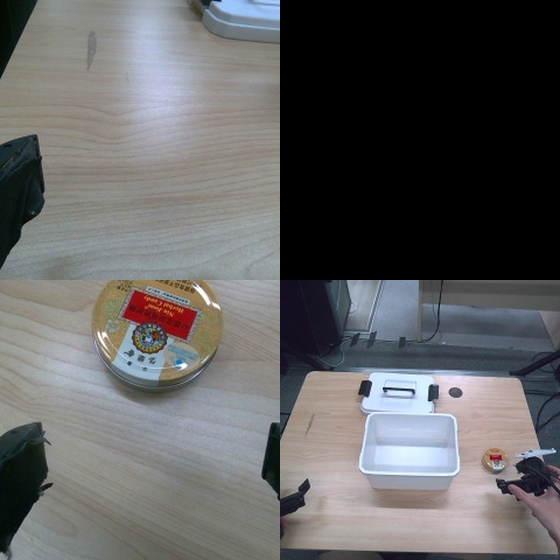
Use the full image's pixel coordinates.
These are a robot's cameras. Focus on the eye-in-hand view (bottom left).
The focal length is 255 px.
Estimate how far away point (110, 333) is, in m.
0.132
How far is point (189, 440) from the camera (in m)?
0.143
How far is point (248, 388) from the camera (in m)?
0.148
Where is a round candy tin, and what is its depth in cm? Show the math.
Location: (156, 331)
Edges: (95, 335), (221, 335)
Size in the image = 221 - 95 = 126 px
Real size ≈ 6.5 cm
Depth = focal length · real size / size in the image = 255 · 6.5 / 126 = 13.2 cm
